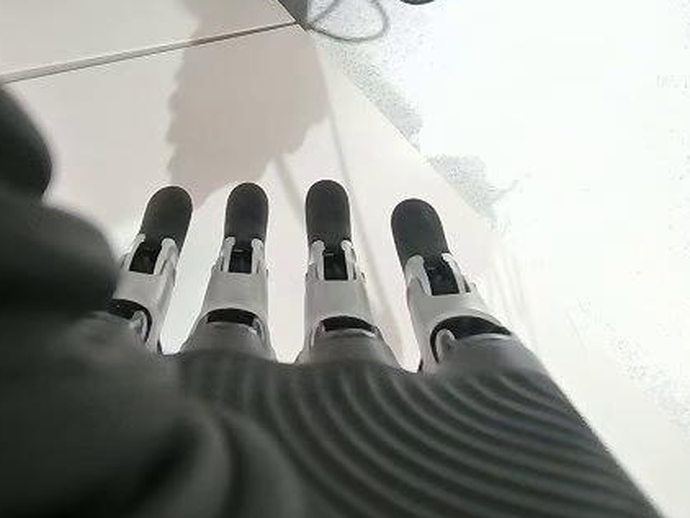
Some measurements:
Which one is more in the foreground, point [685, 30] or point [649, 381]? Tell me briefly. It's point [685, 30].
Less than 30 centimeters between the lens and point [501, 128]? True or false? false
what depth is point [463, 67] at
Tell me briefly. About 55.1 centimeters.
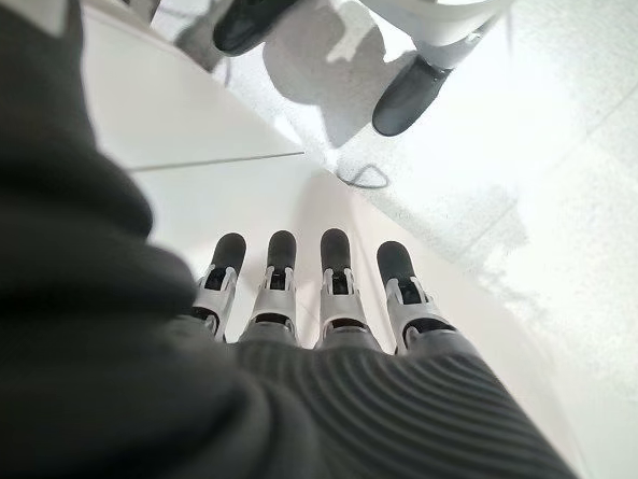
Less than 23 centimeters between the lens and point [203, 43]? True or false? false
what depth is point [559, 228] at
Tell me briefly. About 52.9 centimeters.
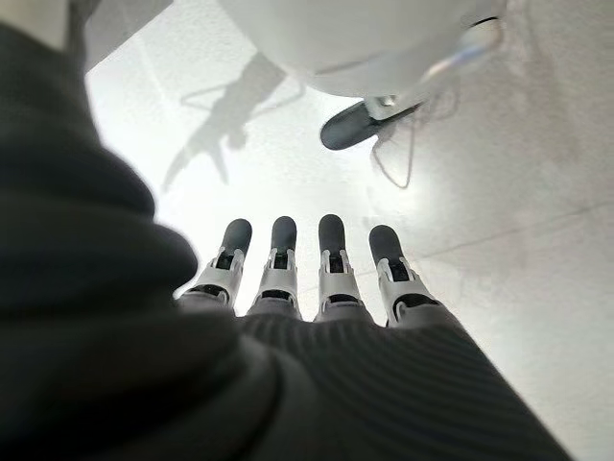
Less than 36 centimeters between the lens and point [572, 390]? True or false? false
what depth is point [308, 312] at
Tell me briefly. About 60.4 centimeters.
